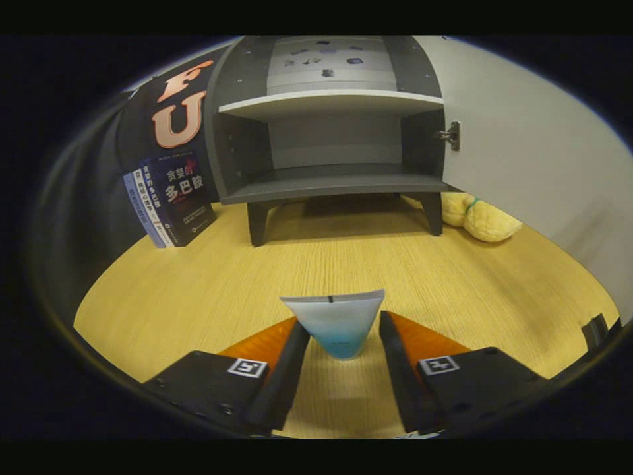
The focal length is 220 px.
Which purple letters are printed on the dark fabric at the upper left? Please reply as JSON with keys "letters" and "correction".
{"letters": "FU", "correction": "The letters are not purple; they are pale with an orange-red outline."}

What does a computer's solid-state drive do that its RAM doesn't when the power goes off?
Keeps its stored data

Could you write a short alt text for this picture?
A robot gripper holds a white and blue object in front of an open, empty cabinet on a table.

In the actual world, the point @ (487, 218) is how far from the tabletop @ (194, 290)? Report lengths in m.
about 0.542 metres

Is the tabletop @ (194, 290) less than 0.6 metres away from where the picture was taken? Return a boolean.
true

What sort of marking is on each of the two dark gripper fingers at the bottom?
A black-and-white square marker

